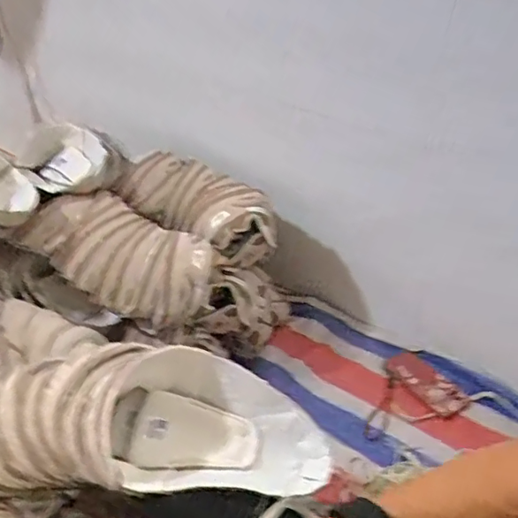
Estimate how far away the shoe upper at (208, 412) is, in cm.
57.7
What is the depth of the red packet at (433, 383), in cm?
102.9
